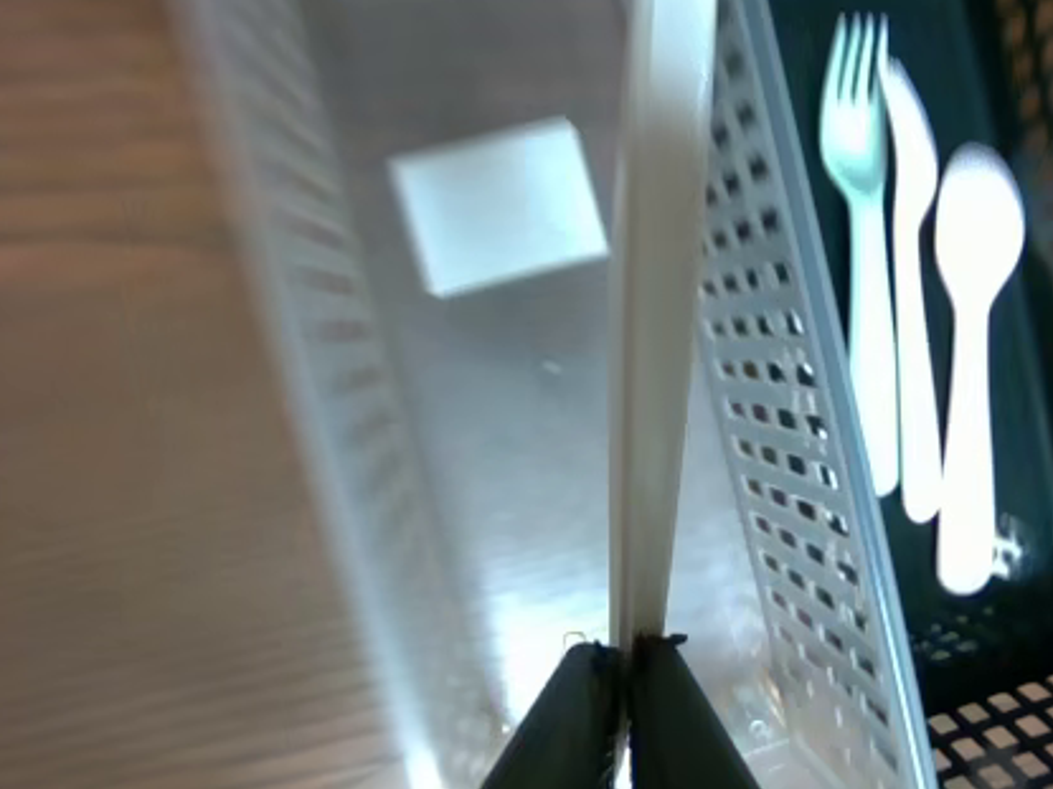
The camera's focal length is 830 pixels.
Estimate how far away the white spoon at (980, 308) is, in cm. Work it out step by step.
True size ≈ 15.9 cm
Endpoints: (980, 145), (980, 587)
Size in pixels = 587 − 145 = 442 px
Distance = focal length × true size / size in pixels = 830 × 15.9 / 442 = 29.9 cm
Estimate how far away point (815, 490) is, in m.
0.23
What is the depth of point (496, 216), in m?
0.27
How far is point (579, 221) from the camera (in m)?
0.28
